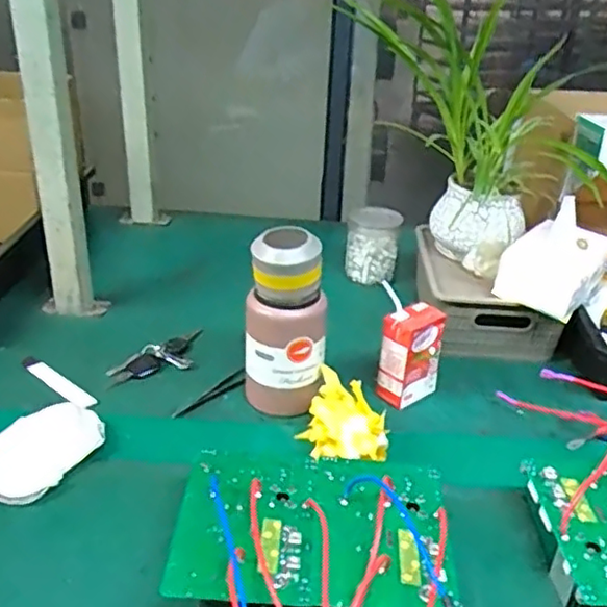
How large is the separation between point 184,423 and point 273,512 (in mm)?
210

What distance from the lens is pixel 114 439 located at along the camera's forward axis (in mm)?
683

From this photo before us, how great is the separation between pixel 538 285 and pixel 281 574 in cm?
49.5

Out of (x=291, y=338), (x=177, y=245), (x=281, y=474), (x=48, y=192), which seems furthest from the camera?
(x=177, y=245)

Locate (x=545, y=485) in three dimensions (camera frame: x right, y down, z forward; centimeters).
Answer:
(21.2, 16.0, 59.5)

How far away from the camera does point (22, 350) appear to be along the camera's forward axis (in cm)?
82.4

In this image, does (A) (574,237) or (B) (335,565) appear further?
(A) (574,237)

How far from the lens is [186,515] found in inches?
21.26

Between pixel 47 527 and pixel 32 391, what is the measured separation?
0.184m

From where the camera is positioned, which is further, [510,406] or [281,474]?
[510,406]

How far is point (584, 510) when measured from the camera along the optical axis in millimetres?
574

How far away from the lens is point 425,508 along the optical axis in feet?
1.860

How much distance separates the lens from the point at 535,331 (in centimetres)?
85.2

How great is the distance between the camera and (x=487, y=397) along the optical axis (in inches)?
31.61

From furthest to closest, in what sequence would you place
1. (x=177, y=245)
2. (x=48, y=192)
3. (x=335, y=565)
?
(x=177, y=245)
(x=48, y=192)
(x=335, y=565)

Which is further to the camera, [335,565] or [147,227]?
[147,227]

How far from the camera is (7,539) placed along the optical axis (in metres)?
0.577

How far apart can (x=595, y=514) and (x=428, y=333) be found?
259 mm

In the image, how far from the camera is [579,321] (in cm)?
83.4

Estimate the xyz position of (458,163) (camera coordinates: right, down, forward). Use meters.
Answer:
(0.211, -0.189, 0.920)

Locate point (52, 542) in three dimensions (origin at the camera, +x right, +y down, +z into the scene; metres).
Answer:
(-0.213, 0.204, 0.571)

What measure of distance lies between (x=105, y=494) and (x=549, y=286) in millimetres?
556

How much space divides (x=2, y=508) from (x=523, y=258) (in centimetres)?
62.8
